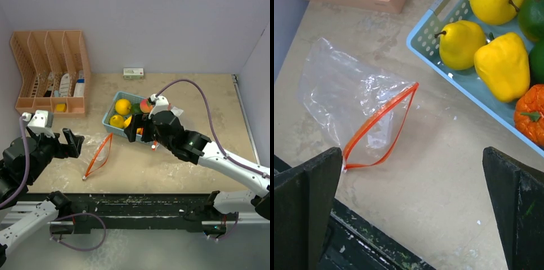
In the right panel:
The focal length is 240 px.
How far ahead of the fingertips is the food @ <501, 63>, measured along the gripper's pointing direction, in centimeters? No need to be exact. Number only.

18

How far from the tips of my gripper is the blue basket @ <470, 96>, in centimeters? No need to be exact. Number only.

18

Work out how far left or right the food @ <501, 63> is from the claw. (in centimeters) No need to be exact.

right: 12

